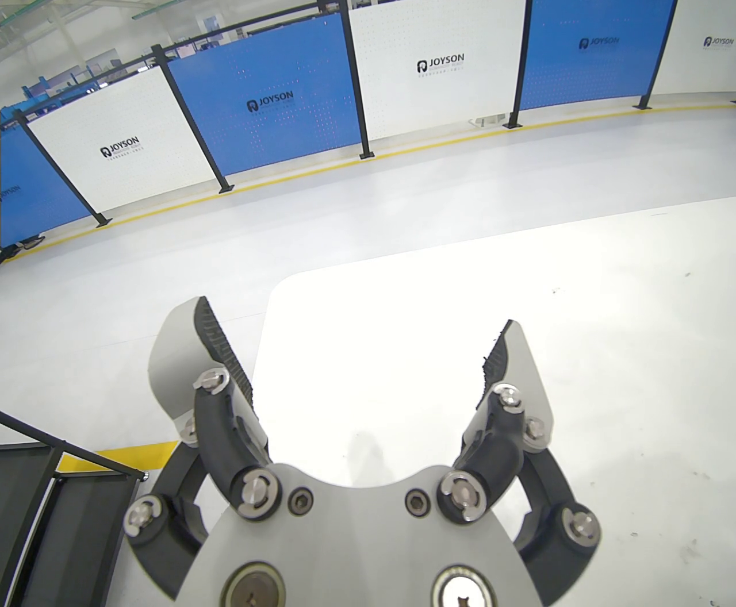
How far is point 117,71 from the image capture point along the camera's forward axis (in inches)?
74.85

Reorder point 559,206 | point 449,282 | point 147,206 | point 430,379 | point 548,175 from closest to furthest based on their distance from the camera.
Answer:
point 430,379
point 449,282
point 559,206
point 548,175
point 147,206

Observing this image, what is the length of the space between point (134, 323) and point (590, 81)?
4.136 metres

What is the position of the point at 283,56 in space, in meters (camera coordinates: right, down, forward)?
(-0.572, -1.942, 1.989)

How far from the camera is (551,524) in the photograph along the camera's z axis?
0.212ft

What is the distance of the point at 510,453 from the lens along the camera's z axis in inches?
2.78

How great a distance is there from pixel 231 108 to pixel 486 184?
212.1 cm

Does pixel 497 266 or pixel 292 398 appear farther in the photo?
pixel 497 266

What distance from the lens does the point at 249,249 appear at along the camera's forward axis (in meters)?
1.819

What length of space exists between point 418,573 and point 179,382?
8.9 cm

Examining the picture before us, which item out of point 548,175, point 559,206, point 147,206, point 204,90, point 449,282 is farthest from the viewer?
point 147,206

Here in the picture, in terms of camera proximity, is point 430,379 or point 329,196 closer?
point 430,379

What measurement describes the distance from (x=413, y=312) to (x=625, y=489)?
252 millimetres

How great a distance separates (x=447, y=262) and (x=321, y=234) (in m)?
1.496

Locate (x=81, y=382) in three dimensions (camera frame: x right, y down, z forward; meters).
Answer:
(-1.376, 0.357, 1.283)

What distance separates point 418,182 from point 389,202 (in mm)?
346

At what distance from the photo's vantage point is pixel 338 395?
0.295 meters

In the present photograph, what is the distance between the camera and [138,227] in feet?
7.932

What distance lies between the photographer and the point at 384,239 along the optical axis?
64.73 inches

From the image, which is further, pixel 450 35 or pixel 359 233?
pixel 450 35

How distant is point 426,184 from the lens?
2.030 m

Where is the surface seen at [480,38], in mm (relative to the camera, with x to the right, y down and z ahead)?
(978, -2184, 2041)

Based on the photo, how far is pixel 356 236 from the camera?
5.631ft
